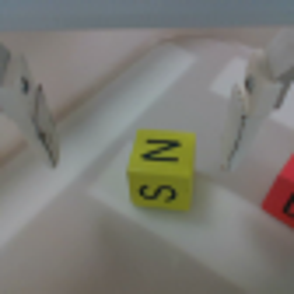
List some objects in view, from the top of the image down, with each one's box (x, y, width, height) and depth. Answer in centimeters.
- yellow letter cube: [130, 130, 66, 80], 20.1 cm
- red letter cube: [262, 158, 32, 70], 20.8 cm

